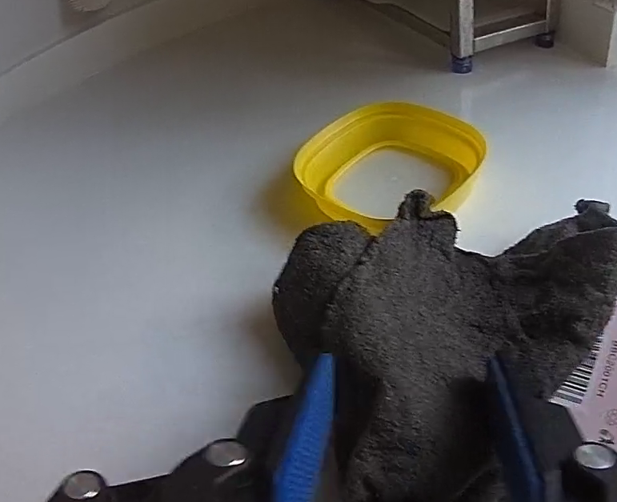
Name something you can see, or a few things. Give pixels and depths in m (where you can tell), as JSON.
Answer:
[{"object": "grey rag", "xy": [450, 328], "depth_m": 0.129}, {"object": "yellow ring", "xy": [390, 172]}, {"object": "white tabletop", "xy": [50, 280], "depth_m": 0.216}]

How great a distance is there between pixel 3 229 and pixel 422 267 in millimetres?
250

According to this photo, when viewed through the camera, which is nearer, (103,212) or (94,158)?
(103,212)

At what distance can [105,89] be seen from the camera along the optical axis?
0.357 m

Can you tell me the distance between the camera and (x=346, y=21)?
0.348 m

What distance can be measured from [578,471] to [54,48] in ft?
1.477

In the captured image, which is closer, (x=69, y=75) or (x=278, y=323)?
(x=278, y=323)

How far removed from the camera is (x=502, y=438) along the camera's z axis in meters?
0.091

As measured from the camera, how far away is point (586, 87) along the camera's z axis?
236 millimetres

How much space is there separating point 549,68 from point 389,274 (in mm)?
203

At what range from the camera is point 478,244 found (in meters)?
0.177

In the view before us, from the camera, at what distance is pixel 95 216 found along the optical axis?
0.792 feet

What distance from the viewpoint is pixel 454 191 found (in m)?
0.179

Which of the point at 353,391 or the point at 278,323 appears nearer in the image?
the point at 353,391

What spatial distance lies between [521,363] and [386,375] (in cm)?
3.8

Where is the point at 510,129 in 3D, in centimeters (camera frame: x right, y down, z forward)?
(9.8, -6.0, 22.0)

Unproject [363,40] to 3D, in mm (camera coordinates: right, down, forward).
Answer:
(34, -145, 317)

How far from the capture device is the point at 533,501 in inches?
2.57
